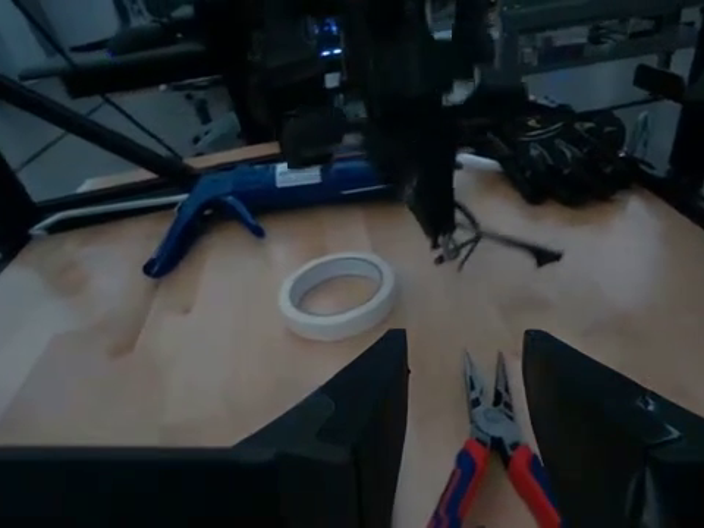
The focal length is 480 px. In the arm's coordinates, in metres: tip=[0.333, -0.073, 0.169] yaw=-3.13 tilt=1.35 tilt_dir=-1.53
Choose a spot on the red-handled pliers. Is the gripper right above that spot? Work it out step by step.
Red-handled pliers: at (492, 429)
Going straight down, the gripper lands: below the picture
Error right in the picture ~ 0.010 m
Error up in the picture ~ 0.097 m
Picture right, in the arm's axes = (cos(yaw), sin(yaw)) = (cos(-3.13), sin(-3.13)) = (-1.000, -0.012)
Picture up, in the arm's axes = (-sin(yaw), cos(yaw)) = (0.012, -1.000)
Move = error right * picture right + error up * picture up = 0.010 * (-1.000, -0.012) + 0.097 * (0.012, -1.000) = (-0.009, -0.097) m
New position = tip + move = (0.333, -0.073) + (-0.009, -0.097) = (0.324, -0.170) m
Distance to move = sqrt((-0.009)**2 + (-0.097)**2) = 0.097 m
Lined up (within 0.02 m)? 0.097 >= 0.02, so no
